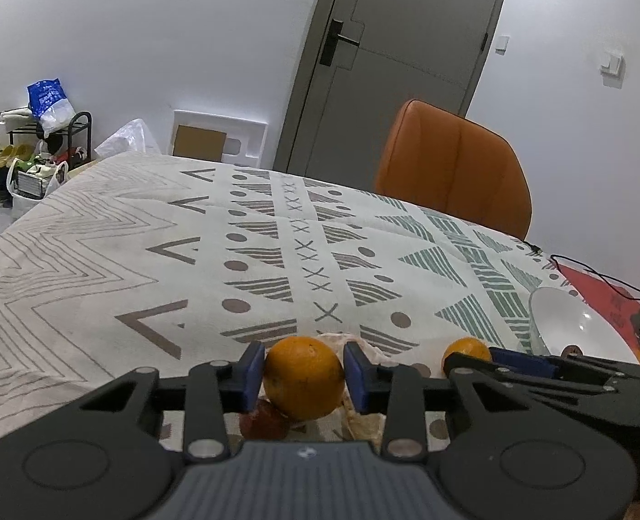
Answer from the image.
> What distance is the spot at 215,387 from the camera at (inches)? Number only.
3.3
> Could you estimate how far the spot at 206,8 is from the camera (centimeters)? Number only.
116.6
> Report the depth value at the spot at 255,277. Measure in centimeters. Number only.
25.0
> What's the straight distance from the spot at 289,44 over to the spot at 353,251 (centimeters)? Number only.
140.3
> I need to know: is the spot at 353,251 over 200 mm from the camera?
yes
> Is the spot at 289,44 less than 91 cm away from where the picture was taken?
no
